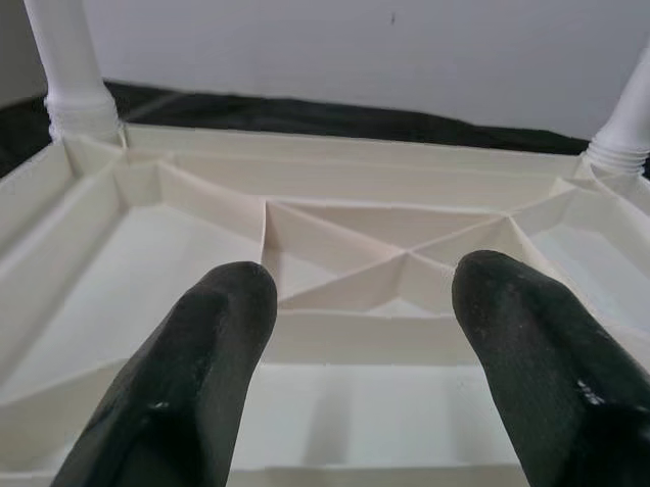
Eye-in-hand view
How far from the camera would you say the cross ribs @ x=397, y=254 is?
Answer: 23.6 centimeters
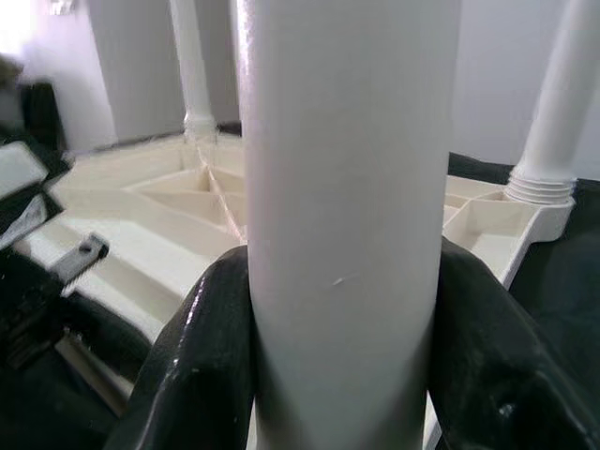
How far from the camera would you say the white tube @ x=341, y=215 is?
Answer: 5.7 centimeters
